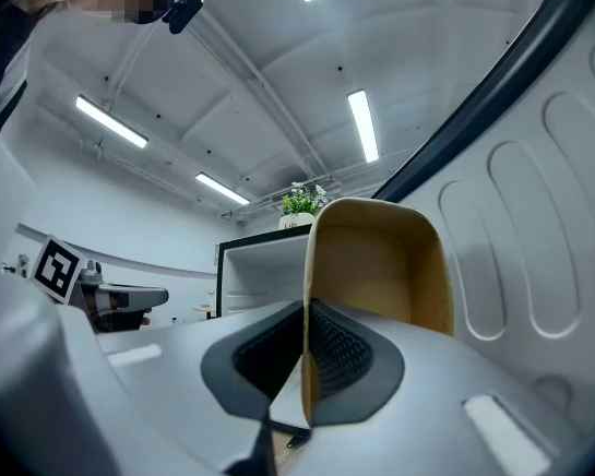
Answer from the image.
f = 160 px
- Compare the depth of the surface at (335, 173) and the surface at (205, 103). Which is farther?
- The surface at (335, 173).
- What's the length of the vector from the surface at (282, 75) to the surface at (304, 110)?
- 0.66 m.
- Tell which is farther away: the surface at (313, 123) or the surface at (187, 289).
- The surface at (187, 289).
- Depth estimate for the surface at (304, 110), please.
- 2.18 m.
